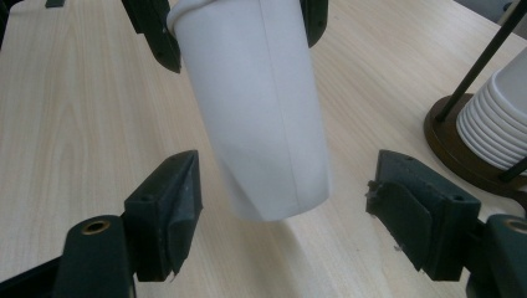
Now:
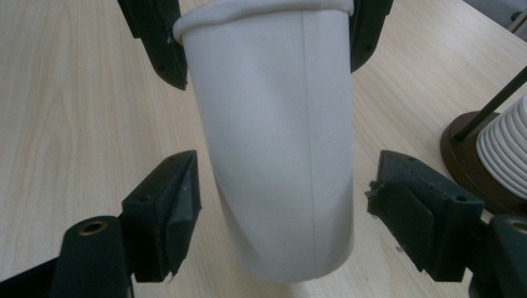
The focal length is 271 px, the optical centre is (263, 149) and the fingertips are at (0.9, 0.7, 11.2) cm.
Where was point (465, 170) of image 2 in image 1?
[447, 148]
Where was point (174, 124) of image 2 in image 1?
[175, 126]
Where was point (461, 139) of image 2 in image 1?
[442, 120]
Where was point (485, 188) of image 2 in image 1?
[466, 162]
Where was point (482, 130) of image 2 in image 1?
[461, 111]
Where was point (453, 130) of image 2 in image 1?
[434, 113]
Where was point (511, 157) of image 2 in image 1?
[488, 132]
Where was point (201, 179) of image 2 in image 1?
[203, 179]
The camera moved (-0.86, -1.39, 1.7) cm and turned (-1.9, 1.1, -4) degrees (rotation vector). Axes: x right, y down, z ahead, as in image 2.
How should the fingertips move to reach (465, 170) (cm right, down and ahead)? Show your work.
Match in image 1: (447, 148)
Lens distortion: small
Corrected for the turn = (447, 148) rotated by (1.9, -1.1, 4) degrees = (439, 152)
Shift in x = 439 - 465 = -26 px
Pixels from centre = 439 - 263 = 176 px
Depth = (focal length * move right - pixels from centre * move ahead) / shift = (271 * (-0.86) - 176 * 1.7) / (-26) = (-233.06 - 299.2) / (-26) = -532.26 / (-26) = 20.5 cm
Right of the camera ≈ 15.5 cm
Down from the camera ≈ 1.7 cm
From the fingertips = (right, down, depth) - fingertips = (15.5, 1.7, 20.5) - (0.9, 0.7, 11.2) = (14.6, 1.0, 9.3) cm
Between the fingers? no
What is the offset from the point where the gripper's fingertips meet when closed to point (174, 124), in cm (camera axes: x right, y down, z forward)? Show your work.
Match in image 1: (175, 126)
Lens distortion: small
Corrected for the turn = (175, 126) rotated by (1.9, -1.1, 4) degrees = (171, 110)
Shift in y = 110 - 124 = -14 px
Pixels from centre = 110 - 149 = -39 px
Depth = (focal length * move down - pixels from centre * move ahead) / shift = (271 * (-1.39) - (-39) * 1.7) / (-14) = (-376.69 - (-66.3)) / (-14) = -310.39 / (-14) = 22.2 cm
Right of the camera = (x - centre x) * depth / focal length = (174 - 263) * 22.2 / 271 = -7.3 cm
Down from the camera = (y - centre y) * depth / focal length = (124 - 149) * 22.2 / 271 = -2.0 cm
From the fingertips = (right, down, depth) - fingertips = (-7.3, -2.0, 22.2) - (0.9, 0.7, 11.2) = (-8.2, -2.7, 11.0) cm
Between the fingers? no
